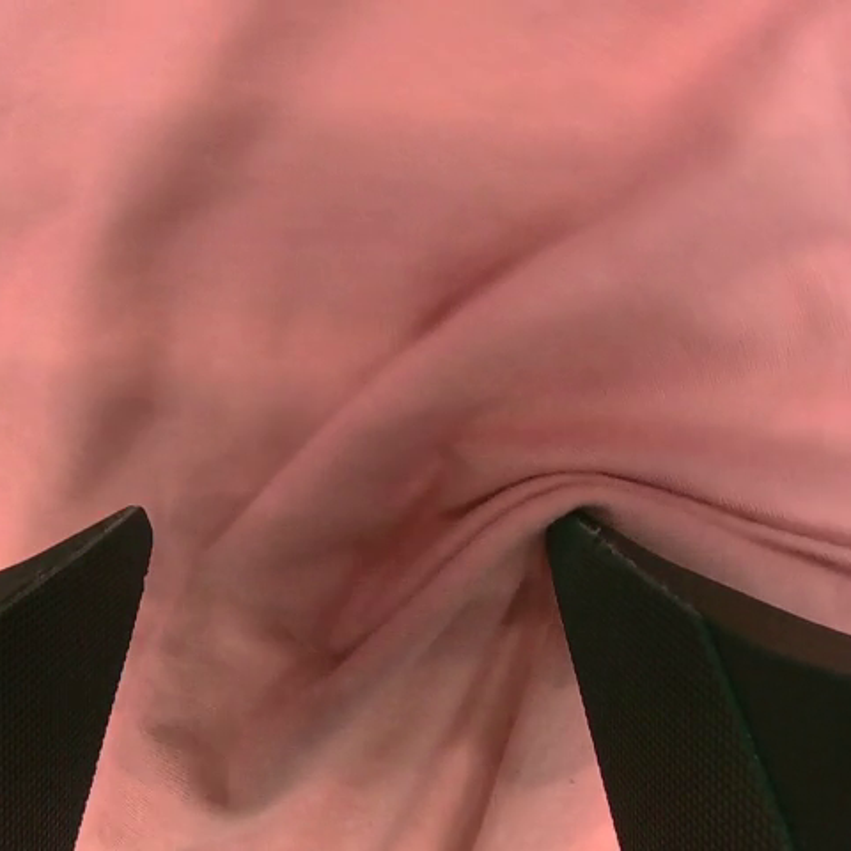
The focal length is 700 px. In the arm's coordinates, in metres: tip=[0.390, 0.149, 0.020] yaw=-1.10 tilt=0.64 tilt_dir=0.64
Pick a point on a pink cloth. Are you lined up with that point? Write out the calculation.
Pink cloth: pixel (362, 288)
Where the gripper would land if lowered vertically: (347, 522)
Offset right in the picture ≈ 0.003 m
Offset up in the picture ≈ 0.049 m
Picture right, in the arm's axes = (cos(yaw), sin(yaw)) = (cos(-1.10), sin(-1.10)) = (0.454, -0.891)
Picture up, in the arm's axes = (-sin(yaw), cos(yaw)) = (0.891, 0.454)
Move = offset right * picture right + offset up * picture up = 0.003 * (0.454, -0.891) + 0.049 * (0.891, 0.454) = (0.045, 0.020) m
Goal = tip + move = (0.390, 0.149) + (0.045, 0.020) = (0.435, 0.169) m
Distance to move = sqrt(0.045^2 + 0.020^2) = 0.049 m
Lined up (within 0.02 m)? 0.049 >= 0.02, so no
